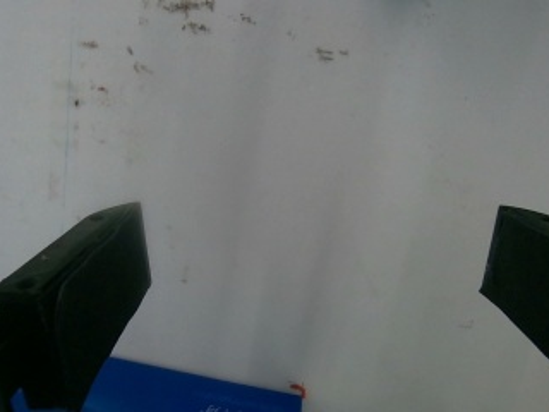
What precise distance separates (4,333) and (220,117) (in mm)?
154

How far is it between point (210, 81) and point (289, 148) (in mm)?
55

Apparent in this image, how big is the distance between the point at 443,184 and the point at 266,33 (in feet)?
0.396

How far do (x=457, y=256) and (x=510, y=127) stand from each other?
71mm

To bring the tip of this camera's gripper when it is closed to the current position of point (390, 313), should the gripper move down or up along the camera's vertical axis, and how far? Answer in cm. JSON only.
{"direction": "down", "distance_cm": 5.2}

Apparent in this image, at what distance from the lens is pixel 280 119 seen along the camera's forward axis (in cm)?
19.6

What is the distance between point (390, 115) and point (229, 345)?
157 mm

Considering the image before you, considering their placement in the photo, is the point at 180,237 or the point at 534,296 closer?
the point at 534,296

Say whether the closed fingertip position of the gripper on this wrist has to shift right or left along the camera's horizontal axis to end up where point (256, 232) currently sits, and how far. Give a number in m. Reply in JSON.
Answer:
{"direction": "left", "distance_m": 0.021}

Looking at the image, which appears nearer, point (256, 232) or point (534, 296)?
point (534, 296)

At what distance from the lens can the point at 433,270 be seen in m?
0.201

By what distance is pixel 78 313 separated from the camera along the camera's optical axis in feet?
0.226

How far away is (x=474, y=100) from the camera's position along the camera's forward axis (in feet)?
0.612

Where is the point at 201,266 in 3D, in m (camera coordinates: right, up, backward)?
(-0.041, -0.035, -0.212)

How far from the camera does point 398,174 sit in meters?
0.195

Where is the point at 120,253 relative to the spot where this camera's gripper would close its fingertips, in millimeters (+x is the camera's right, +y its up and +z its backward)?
(-45, -3, 29)

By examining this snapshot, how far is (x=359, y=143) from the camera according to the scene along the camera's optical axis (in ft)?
0.638

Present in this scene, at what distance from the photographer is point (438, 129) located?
7.48 inches

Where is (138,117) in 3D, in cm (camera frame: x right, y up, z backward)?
(-7.4, 4.8, -20.3)

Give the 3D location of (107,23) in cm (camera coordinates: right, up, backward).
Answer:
(-8.9, 9.7, -19.8)

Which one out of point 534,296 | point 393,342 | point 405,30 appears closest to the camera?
point 534,296

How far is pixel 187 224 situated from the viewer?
0.209 meters

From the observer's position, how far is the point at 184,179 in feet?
0.676

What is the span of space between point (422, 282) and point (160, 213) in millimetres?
150

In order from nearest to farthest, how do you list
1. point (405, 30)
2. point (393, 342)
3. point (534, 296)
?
point (534, 296) < point (405, 30) < point (393, 342)

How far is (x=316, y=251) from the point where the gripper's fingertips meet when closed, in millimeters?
94
